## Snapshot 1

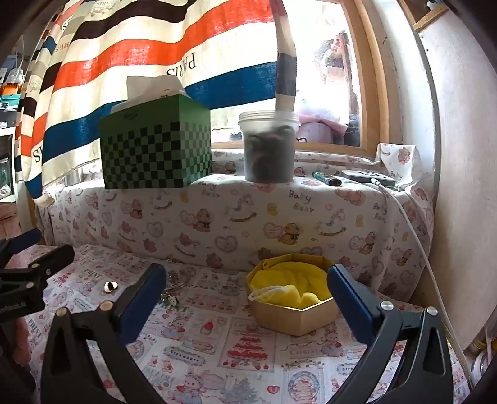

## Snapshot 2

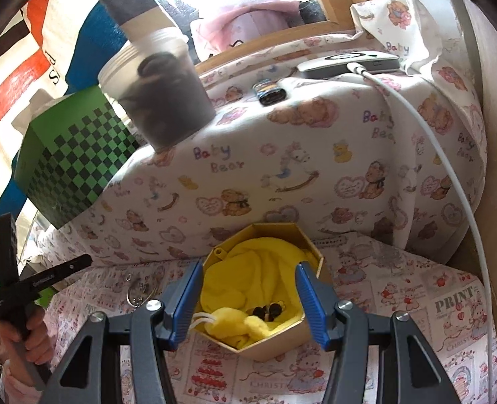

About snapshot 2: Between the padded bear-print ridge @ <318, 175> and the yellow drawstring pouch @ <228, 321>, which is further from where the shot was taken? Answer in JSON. {"result": "padded bear-print ridge"}
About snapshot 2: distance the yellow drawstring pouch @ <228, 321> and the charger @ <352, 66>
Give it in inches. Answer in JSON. {"result_in": 8.4}
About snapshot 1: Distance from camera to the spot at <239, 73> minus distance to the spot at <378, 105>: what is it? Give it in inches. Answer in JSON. {"result_in": -2.4}
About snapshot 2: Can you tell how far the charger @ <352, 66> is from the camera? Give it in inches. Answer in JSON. {"result_in": 4.7}
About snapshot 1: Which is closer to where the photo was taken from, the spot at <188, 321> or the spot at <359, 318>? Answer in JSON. {"result": "spot at <359, 318>"}
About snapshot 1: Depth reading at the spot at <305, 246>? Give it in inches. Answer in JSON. {"result_in": 10.7}
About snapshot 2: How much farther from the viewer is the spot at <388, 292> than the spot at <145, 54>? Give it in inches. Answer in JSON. {"result_in": 0.8}
